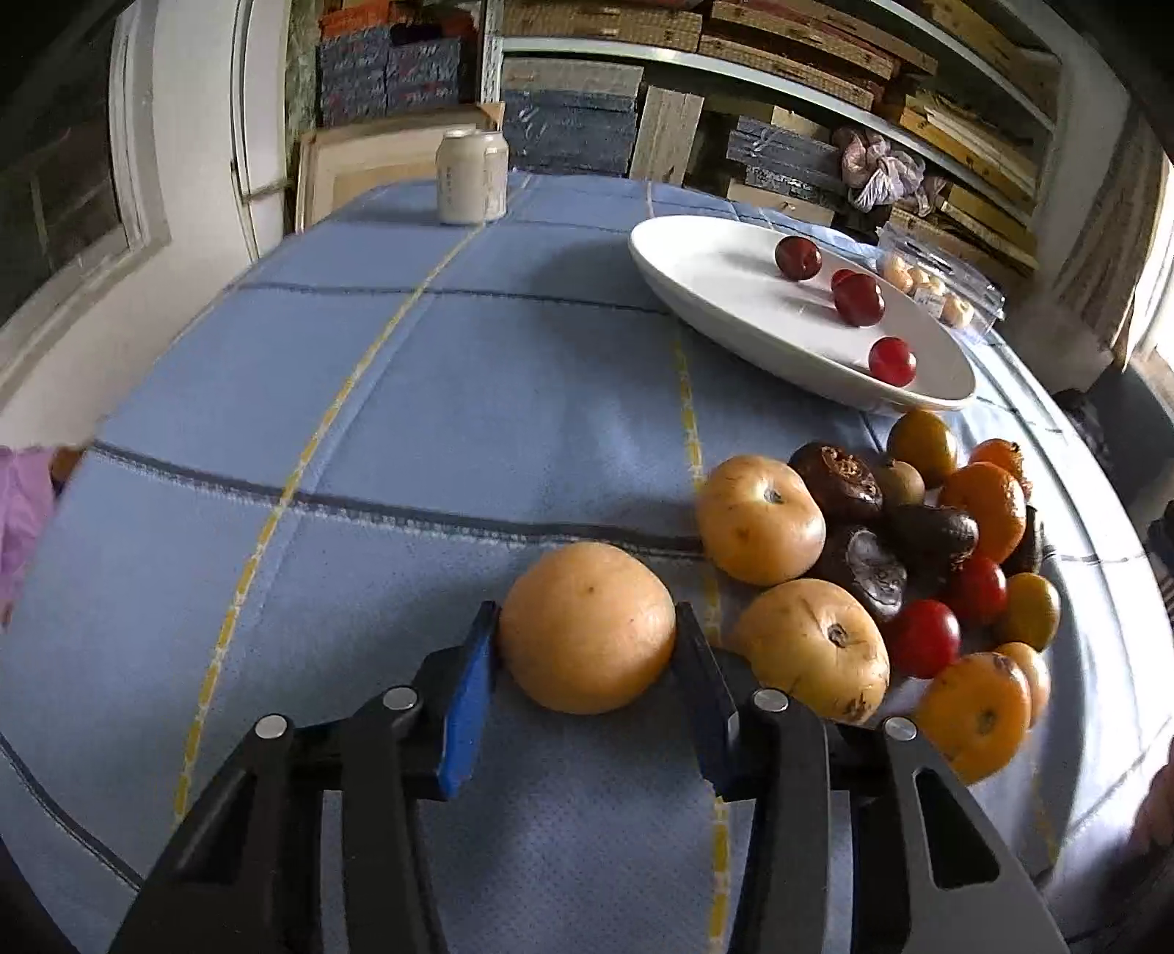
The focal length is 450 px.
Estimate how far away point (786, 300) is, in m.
0.29
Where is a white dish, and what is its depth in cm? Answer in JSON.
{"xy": [705, 265], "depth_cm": 29.8}
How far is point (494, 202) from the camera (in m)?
0.33
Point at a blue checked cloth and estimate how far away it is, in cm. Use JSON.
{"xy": [412, 412], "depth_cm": 17.7}
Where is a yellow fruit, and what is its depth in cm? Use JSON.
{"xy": [588, 628], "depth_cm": 9.7}
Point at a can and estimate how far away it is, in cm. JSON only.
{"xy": [472, 175], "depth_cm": 29.9}
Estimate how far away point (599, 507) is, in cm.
15.6
